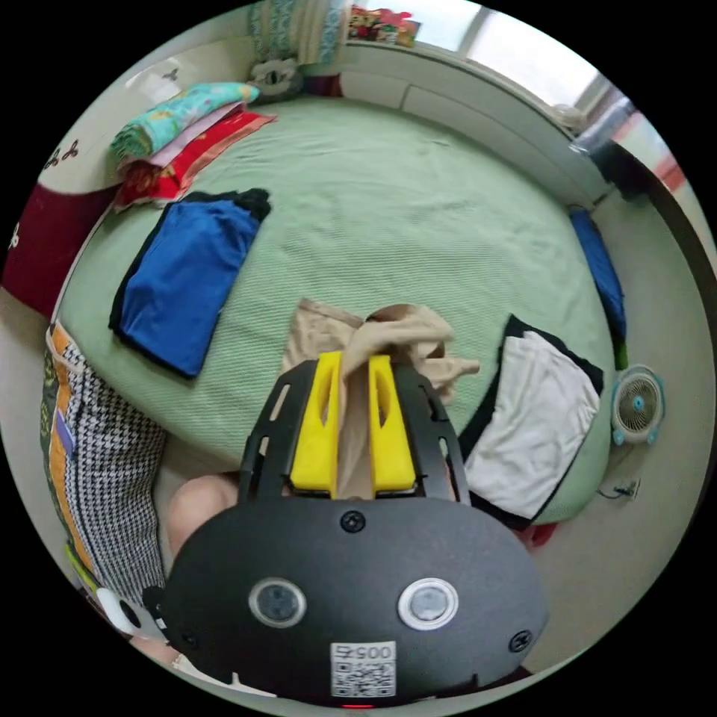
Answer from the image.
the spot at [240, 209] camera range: 28.8 cm
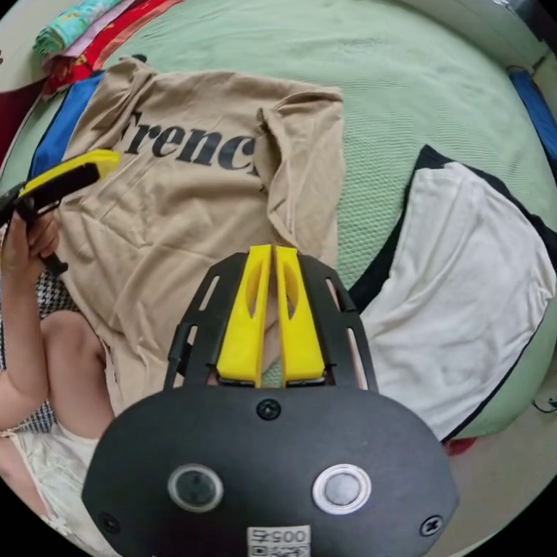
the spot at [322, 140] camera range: 23.2 cm
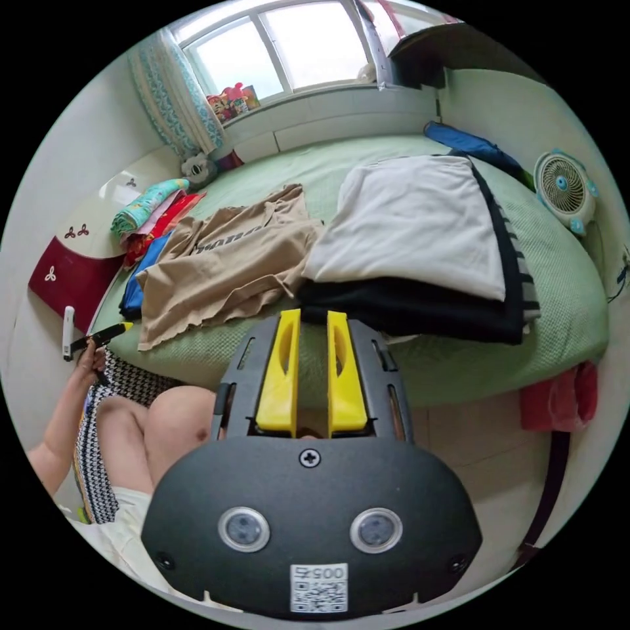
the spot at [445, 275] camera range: 15.3 cm
